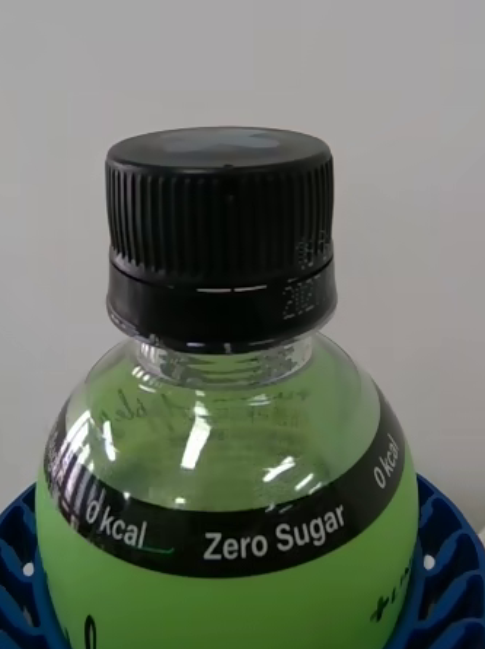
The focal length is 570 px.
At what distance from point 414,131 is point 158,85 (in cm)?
16.8

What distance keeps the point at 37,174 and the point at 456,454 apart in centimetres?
35.1

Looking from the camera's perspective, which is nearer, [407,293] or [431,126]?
[431,126]

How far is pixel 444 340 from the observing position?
1.121 ft

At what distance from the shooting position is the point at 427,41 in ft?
0.985

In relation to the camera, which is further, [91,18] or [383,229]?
[91,18]

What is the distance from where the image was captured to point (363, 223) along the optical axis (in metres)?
0.342

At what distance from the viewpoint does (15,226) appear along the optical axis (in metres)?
0.444

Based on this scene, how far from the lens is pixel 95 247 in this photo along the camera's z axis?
1.377 feet

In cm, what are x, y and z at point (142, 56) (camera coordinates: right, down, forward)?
(-6.7, -17.8, 36.4)

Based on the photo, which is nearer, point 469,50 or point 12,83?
point 469,50

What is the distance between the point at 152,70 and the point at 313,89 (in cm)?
11.1

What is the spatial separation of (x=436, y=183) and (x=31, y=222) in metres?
0.298

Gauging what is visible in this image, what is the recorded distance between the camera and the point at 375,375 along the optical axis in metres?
0.364

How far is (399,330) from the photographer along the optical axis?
1.150 ft

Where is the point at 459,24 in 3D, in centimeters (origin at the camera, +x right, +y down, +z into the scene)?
(11.5, -15.9, 29.2)

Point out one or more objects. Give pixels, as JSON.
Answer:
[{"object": "bottle", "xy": [222, 512]}]

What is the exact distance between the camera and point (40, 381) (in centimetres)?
48.2
